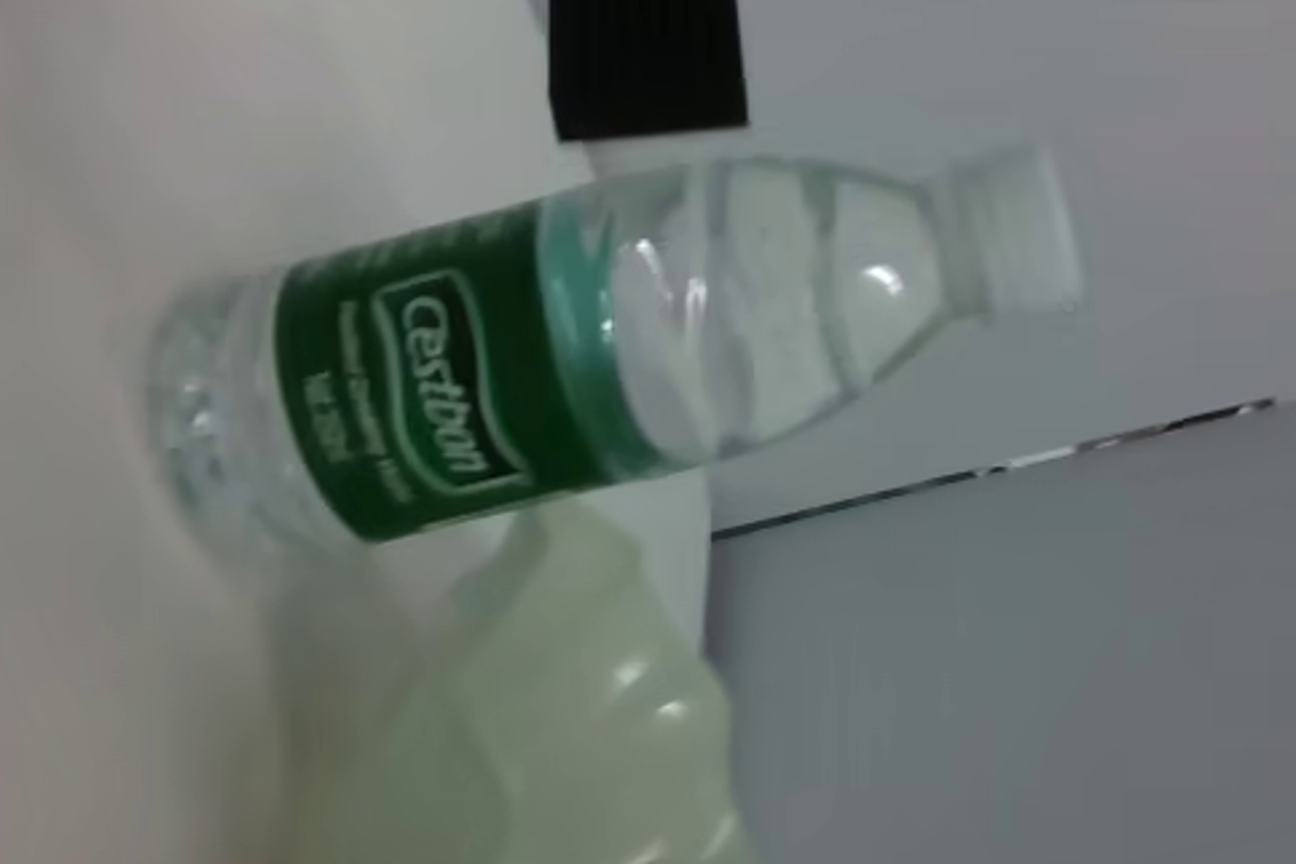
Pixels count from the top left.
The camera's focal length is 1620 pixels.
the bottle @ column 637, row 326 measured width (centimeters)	6
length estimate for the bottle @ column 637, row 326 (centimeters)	18
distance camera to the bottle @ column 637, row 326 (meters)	0.30
